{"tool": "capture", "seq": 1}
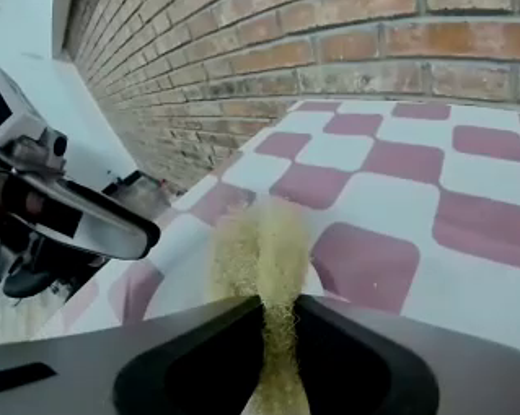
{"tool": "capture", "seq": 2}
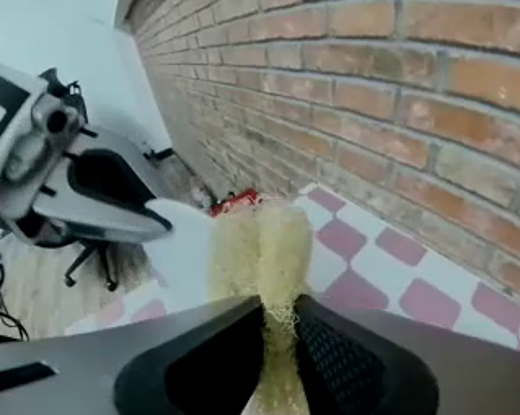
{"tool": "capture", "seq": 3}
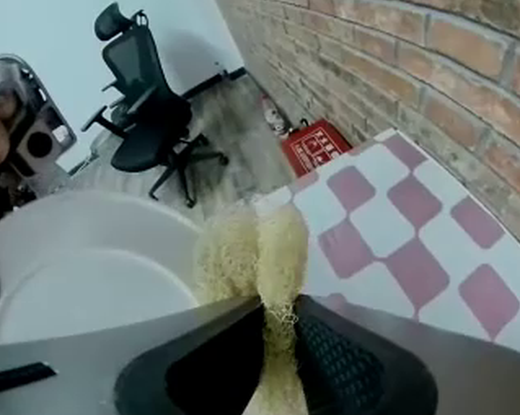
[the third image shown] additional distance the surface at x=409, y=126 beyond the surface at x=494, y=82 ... 0.211 metres.
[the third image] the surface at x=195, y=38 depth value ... 2.096 metres.
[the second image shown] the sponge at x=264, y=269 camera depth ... 0.111 metres.
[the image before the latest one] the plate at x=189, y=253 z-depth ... 0.184 metres.
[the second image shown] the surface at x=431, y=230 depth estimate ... 0.345 metres.
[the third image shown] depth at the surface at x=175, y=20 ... 1.905 metres.
